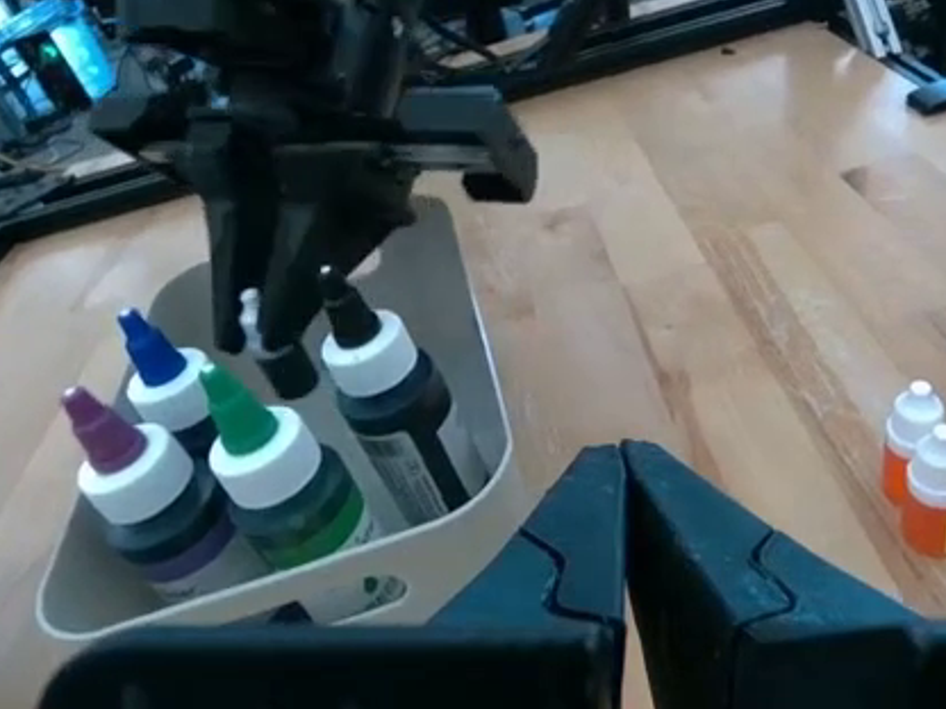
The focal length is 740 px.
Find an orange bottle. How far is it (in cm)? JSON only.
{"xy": [940, 469], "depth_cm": 21.8}
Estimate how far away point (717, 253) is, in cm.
39.8
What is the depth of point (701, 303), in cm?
36.8
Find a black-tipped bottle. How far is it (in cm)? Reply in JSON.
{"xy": [394, 401], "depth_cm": 24.0}
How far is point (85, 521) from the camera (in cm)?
24.2
